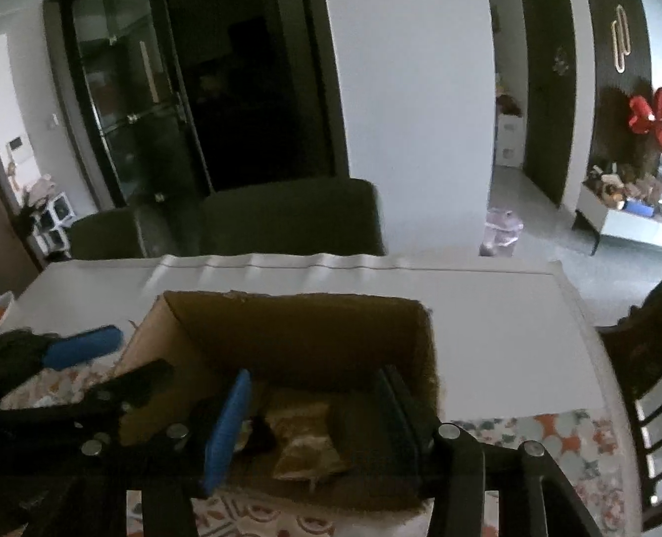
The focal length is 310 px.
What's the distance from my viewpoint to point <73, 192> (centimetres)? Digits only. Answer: 140.6
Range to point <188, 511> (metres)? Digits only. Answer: 0.042
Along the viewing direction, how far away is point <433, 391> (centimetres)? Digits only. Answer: 15.5
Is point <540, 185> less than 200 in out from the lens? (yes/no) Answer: yes
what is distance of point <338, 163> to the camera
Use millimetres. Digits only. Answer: 1194
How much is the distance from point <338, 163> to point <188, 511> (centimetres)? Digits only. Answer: 124.7
